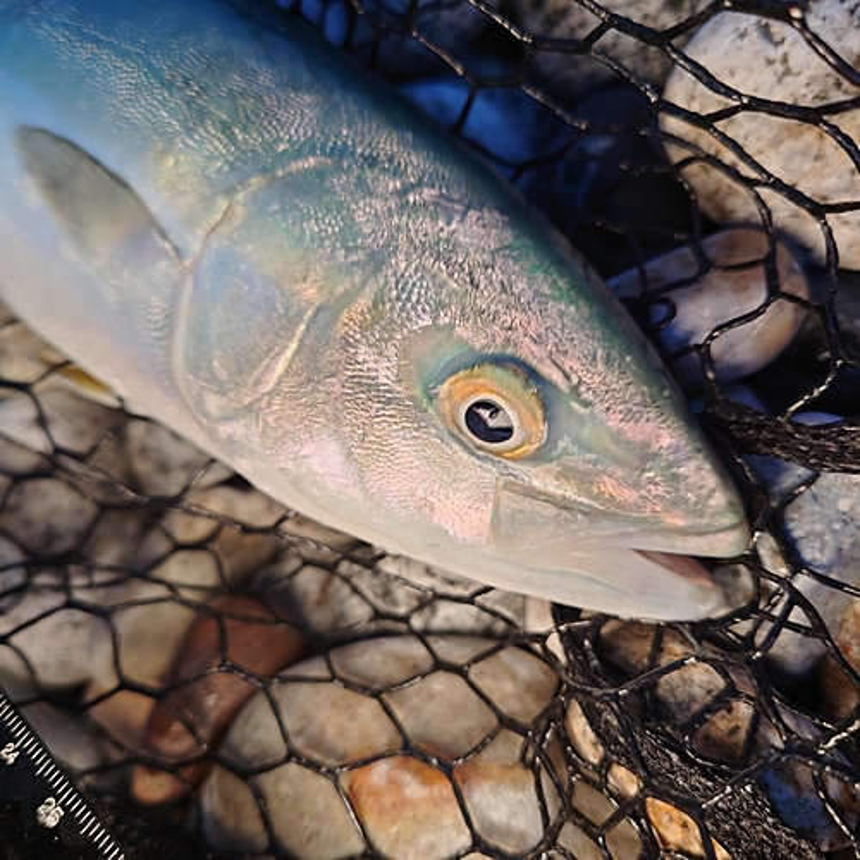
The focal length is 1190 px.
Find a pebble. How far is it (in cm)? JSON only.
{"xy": [389, 599], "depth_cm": 19.1}
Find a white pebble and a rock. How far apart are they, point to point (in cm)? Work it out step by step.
White pebble: at (723, 301), depth ≈ 16.4 cm
Rock: at (208, 692), depth ≈ 18.3 cm
Difference in the image plane ≈ 9.5 cm
Depth difference = 18.3 - 16.4 = 1.9 cm
Distance = √(difference in the image plane² + depth difference²) = √(9.5² + 1.9²) = 9.7 cm
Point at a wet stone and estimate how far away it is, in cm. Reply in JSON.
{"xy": [380, 747], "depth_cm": 17.5}
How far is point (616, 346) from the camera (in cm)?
14.3
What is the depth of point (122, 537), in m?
0.188
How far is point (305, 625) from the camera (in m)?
0.193
